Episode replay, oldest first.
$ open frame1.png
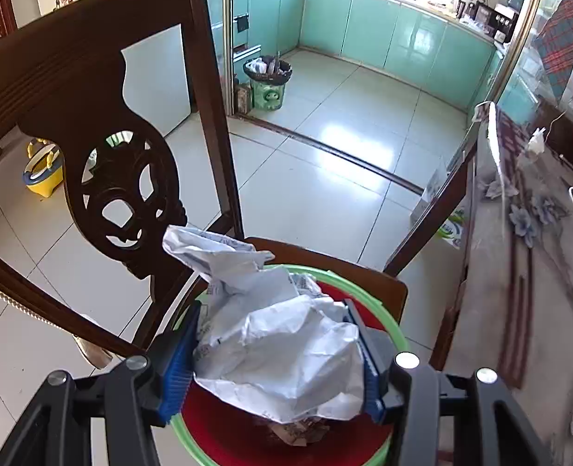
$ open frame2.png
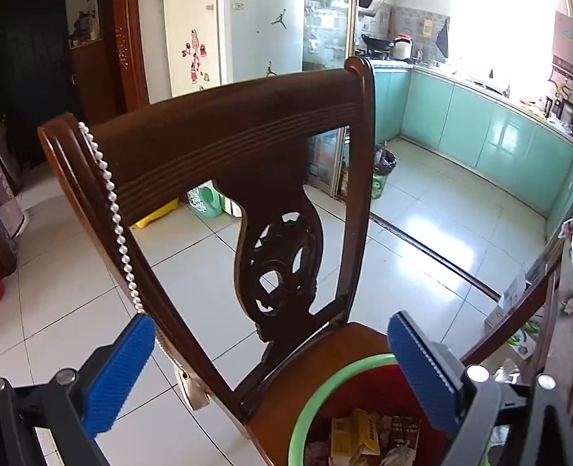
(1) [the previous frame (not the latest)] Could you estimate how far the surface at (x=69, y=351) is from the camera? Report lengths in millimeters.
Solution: The range from the camera to the surface at (x=69, y=351) is 760 millimetres.
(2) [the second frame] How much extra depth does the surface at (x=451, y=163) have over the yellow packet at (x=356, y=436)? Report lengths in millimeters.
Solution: Behind the yellow packet at (x=356, y=436), at a greater camera distance, sits the surface at (x=451, y=163), by 1938 millimetres.
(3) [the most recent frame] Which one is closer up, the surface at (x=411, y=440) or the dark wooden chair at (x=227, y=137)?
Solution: Looking at the surface at (x=411, y=440) and the dark wooden chair at (x=227, y=137), what sits nearer the lens is the dark wooden chair at (x=227, y=137).
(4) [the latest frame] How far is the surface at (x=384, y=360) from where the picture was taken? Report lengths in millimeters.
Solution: The picture puts the surface at (x=384, y=360) at a depth of 310 millimetres.
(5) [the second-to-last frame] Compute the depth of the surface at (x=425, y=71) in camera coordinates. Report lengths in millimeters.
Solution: The estimated depth of the surface at (x=425, y=71) from the camera is 1967 millimetres.
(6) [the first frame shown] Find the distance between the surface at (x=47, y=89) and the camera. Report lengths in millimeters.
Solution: The distance from the camera to the surface at (x=47, y=89) is 167 millimetres.
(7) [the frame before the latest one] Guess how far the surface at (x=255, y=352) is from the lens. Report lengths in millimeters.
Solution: By my estimate, the surface at (x=255, y=352) is 84 millimetres from the camera.
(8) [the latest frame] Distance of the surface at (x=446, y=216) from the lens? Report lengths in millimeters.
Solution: Looking through the camera, the surface at (x=446, y=216) is about 1658 millimetres away.
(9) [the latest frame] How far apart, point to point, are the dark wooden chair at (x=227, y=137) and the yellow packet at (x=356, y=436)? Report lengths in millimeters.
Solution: Measured point to point, the dark wooden chair at (x=227, y=137) and the yellow packet at (x=356, y=436) are 435 millimetres apart.
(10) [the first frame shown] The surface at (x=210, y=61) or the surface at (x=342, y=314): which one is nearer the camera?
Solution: Between the surface at (x=210, y=61) and the surface at (x=342, y=314), the one more in the foreground is the surface at (x=342, y=314).
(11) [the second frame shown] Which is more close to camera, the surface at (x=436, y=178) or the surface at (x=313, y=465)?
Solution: Comparing the surface at (x=436, y=178) with the surface at (x=313, y=465), the nearer to the camera is the surface at (x=313, y=465).
